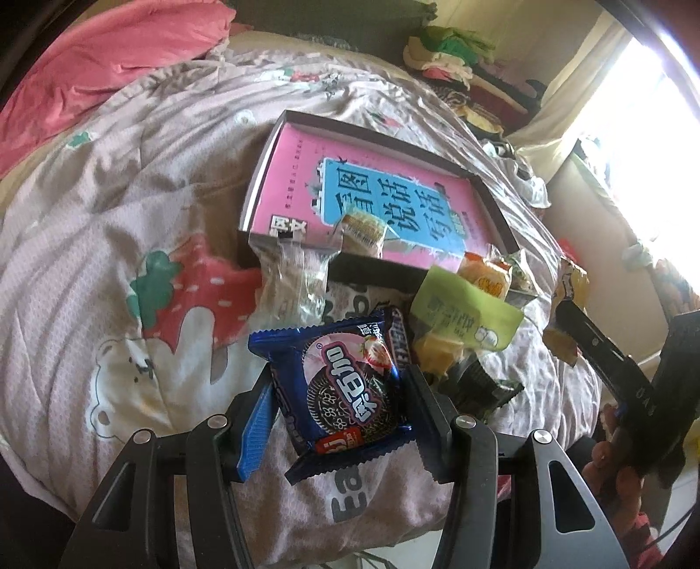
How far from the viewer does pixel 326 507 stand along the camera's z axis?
4.98 inches

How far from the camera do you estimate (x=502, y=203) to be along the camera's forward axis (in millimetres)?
396

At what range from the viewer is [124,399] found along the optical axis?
11.3 centimetres

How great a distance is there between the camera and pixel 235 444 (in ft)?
0.221

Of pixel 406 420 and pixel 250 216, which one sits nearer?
pixel 406 420

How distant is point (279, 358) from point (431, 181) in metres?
0.332

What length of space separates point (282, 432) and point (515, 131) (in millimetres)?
2016

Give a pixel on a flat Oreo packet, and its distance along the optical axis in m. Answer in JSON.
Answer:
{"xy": [346, 394], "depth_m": 0.100}

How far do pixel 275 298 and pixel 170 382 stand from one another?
0.263 feet

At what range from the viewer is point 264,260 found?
0.146 metres

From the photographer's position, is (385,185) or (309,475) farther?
(385,185)

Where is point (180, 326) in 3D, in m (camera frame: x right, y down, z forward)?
(-0.097, 0.016, 0.138)

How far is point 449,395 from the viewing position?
18.2 centimetres

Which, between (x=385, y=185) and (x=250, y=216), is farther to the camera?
(x=385, y=185)

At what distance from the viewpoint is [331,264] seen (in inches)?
7.21

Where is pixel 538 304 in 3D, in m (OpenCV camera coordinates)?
(0.263, 0.007, 0.301)

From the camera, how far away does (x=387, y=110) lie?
1.609 feet

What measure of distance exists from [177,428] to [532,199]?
1.534 m
